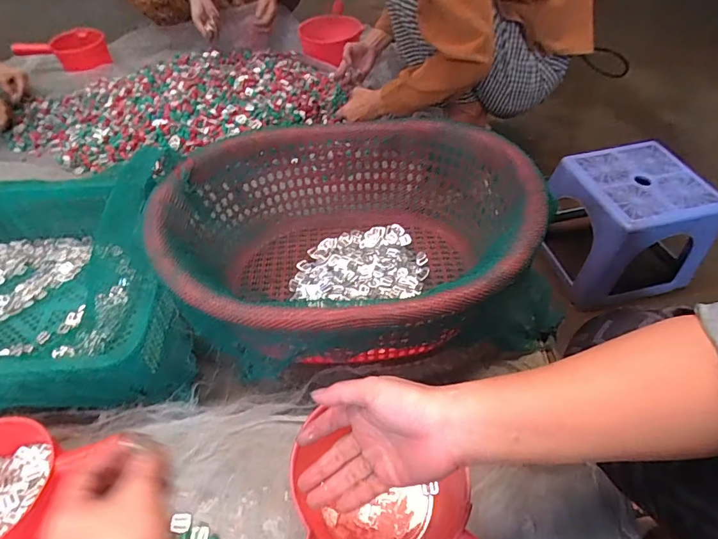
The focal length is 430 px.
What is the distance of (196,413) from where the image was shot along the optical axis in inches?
23.22

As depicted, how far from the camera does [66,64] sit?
3.975 feet

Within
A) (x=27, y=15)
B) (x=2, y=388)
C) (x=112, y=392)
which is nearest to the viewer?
(x=2, y=388)

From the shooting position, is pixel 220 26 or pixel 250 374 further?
pixel 220 26

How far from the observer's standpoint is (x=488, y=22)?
0.733m

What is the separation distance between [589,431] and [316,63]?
1.203 m

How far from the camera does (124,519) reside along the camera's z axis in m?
0.268

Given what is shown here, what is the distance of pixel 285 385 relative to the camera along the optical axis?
2.077 ft

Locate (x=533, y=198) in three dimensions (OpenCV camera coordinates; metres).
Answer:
(0.221, -0.091, 0.549)

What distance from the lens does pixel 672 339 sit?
29.5 cm

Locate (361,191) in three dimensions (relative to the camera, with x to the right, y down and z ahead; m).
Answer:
(0.004, -0.147, 0.818)

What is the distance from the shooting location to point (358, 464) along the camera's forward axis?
0.356 meters

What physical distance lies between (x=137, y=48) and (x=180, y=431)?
1.238 meters

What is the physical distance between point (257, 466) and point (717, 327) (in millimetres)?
515

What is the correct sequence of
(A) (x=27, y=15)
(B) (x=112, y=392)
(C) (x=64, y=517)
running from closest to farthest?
(C) (x=64, y=517) → (B) (x=112, y=392) → (A) (x=27, y=15)

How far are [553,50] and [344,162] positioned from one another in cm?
44.0

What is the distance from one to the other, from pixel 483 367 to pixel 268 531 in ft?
1.176

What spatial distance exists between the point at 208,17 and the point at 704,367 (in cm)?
133.0

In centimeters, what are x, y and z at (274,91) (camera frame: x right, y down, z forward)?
(-22.3, -46.7, 113.9)

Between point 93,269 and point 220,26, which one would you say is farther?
point 220,26

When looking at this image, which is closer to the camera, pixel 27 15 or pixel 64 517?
pixel 64 517

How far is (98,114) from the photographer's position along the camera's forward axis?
102.6cm

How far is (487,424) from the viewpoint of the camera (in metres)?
0.293
